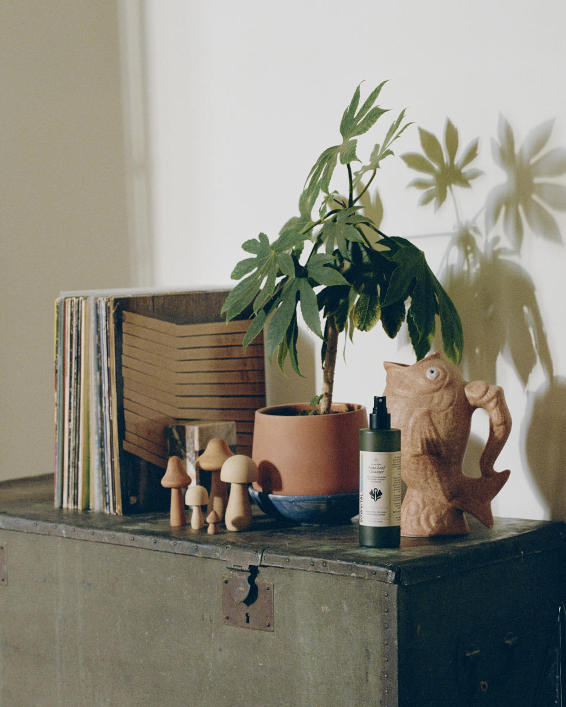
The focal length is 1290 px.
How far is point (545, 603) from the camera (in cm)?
178.9
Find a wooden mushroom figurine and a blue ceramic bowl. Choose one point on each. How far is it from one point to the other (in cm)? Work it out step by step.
Wooden mushroom figurine: pixel (214, 467), depth ≈ 185.9 cm
Blue ceramic bowl: pixel (308, 508), depth ≈ 180.6 cm
Offset across the image ≈ 14.3 cm
Depth offset = 185.9 - 180.6 = 5.3 cm
Straight-line distance = √(offset across the image² + depth offset²) = √(14.3² + 5.3²) = 15.3 cm
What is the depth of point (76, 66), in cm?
244.9
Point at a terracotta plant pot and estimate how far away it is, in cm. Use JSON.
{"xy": [307, 449], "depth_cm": 181.3}
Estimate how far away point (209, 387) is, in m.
2.047
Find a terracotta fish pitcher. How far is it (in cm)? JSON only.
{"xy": [444, 445], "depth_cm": 172.8}
